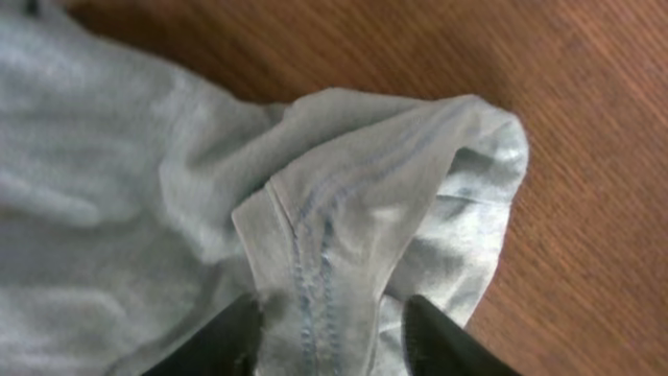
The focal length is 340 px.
* **the cloth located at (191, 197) camera depth:** 0.10 m
* **the cloth offset left or right of the jaws:** left: 0.04 m
